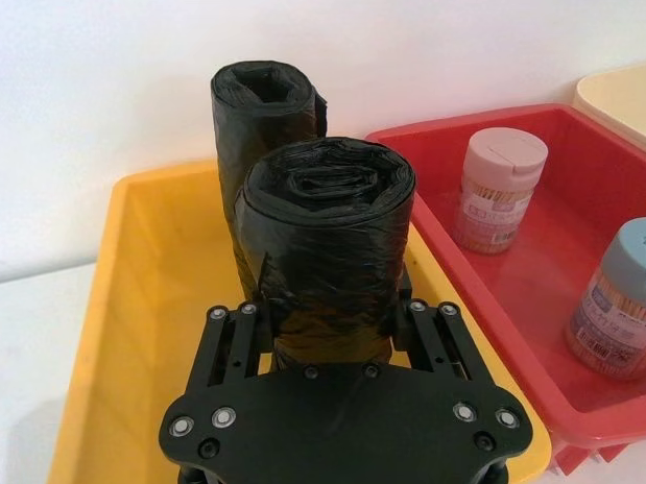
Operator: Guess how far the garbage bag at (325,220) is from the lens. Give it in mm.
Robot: 120mm
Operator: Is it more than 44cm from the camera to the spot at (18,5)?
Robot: no
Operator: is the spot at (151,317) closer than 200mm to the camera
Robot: no
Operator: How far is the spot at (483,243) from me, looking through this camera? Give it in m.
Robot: 0.322m
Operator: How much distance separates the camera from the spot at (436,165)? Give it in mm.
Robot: 356mm
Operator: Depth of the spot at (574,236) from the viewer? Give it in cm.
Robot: 34.7cm
